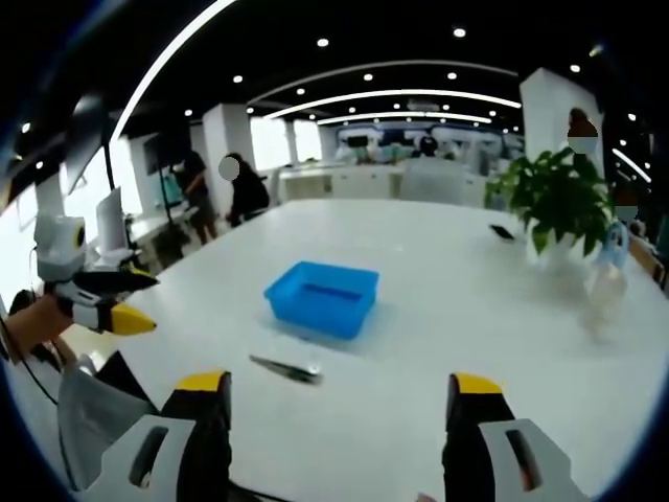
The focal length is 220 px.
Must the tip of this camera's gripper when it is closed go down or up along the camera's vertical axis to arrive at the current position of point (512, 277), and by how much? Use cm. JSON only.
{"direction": "up", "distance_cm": 3.6}

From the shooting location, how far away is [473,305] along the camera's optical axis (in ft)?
1.153

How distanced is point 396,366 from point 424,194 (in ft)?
4.899

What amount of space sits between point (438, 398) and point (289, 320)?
26.9cm

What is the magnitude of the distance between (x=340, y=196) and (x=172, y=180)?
1986 mm

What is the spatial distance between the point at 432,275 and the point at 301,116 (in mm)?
5669

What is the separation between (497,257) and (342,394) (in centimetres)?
52.1

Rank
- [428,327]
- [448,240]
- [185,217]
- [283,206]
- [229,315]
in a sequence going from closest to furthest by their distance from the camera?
[428,327]
[229,315]
[448,240]
[283,206]
[185,217]

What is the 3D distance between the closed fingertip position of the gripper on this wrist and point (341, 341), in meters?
0.206

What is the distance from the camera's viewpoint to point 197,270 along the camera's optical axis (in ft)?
1.940

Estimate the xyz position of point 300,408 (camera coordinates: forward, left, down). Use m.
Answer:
(0.230, 0.046, 0.174)

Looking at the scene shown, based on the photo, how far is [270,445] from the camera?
0.184 metres

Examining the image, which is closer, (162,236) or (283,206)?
(283,206)

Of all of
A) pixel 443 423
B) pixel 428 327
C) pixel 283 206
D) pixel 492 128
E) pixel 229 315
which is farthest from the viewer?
pixel 492 128

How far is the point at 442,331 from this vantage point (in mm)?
315

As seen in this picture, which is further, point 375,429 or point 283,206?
point 283,206

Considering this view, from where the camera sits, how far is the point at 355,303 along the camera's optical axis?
39.5cm

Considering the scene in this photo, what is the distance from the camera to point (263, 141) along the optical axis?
4187 mm

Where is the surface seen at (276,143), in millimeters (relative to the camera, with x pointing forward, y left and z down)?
(4522, 1448, -2905)

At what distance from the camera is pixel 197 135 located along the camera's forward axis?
10.197ft

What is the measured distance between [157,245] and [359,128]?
16.247 ft

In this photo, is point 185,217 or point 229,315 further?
point 185,217

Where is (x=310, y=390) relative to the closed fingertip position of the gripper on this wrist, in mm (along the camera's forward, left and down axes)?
(127, 38, 98)

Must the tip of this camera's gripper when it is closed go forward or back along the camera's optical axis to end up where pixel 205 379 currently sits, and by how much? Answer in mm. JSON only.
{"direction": "back", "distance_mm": 42}

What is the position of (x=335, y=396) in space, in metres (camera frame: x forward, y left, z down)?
(0.243, 0.003, 0.162)

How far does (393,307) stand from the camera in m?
0.379

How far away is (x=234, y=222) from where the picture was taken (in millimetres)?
1790
